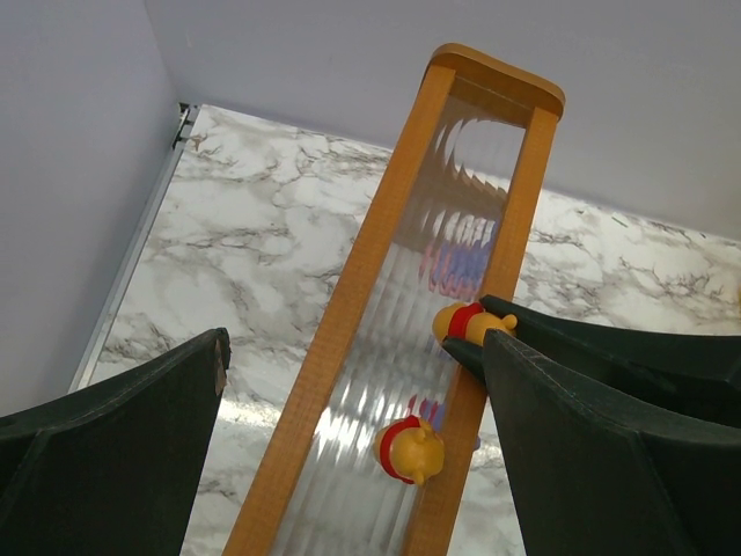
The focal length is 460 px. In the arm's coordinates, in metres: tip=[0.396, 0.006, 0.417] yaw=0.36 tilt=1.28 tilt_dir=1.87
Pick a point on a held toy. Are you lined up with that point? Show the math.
Held toy: pixel (463, 322)
Where the gripper would land, going straight down: (324, 392)
Gap right in the image ≈ 0.069 m
Gap up in the image ≈ 0.033 m
Image right, in the arm's axes = (cos(yaw), sin(yaw)) = (cos(0.36), sin(0.36)) = (0.936, 0.352)
Image up, in the arm's axes = (-sin(yaw), cos(yaw)) = (-0.352, 0.936)
Move = gap right × image right + gap up × image up = 0.069 × (0.936, 0.352) + 0.033 × (-0.352, 0.936) = (0.053, 0.055) m
Target = tip + move = (0.396, 0.006) + (0.053, 0.055) = (0.449, 0.061) m
Length of the move = √(0.053² + 0.055²) = 0.076 m
Lined up (within 0.02 m)? 0.076 ≥ 0.02, so no
